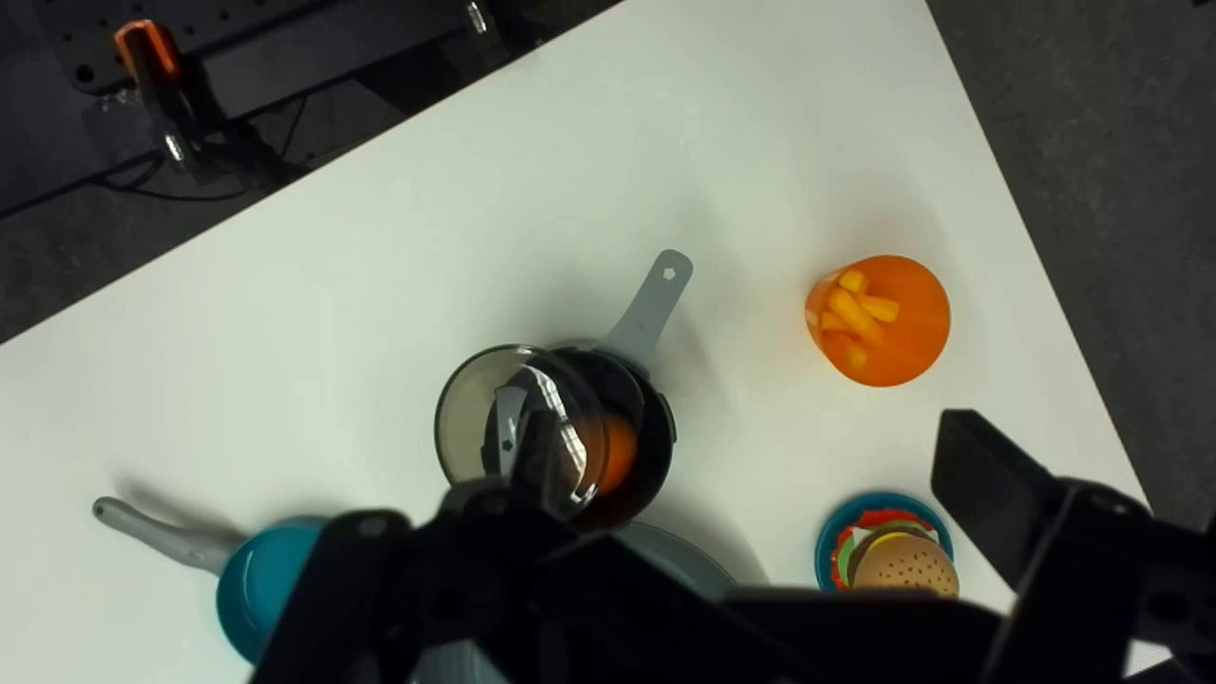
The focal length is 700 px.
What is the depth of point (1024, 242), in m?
0.482
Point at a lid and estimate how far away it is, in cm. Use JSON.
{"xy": [513, 388], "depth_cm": 40.5}
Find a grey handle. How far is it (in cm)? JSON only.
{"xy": [196, 549], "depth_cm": 48.7}
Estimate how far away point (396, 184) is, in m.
0.475
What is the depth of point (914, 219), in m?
0.480
